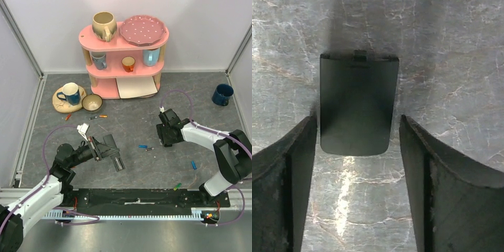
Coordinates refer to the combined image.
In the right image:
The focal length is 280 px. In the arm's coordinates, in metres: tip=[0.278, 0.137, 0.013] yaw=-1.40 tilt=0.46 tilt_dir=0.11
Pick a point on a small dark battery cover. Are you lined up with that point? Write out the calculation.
Small dark battery cover: pixel (359, 103)
Going straight down, the gripper lands at: (357, 122)
Gap right in the picture ≈ 0.001 m
Gap up in the picture ≈ 0.013 m
Picture right, in the arm's axes = (cos(yaw), sin(yaw)) = (cos(-1.40), sin(-1.40)) = (0.170, -0.985)
Picture up, in the arm's axes = (-sin(yaw), cos(yaw)) = (0.985, 0.170)
Move = gap right × picture right + gap up × picture up = 0.001 × (0.170, -0.985) + 0.013 × (0.985, 0.170) = (0.013, 0.001) m
New position = tip + move = (0.278, 0.137) + (0.013, 0.001) = (0.291, 0.138) m
Length of the move = √(0.013² + 0.001²) = 0.013 m
Lined up (within 0.02 m)? 0.013 < 0.02, so yes
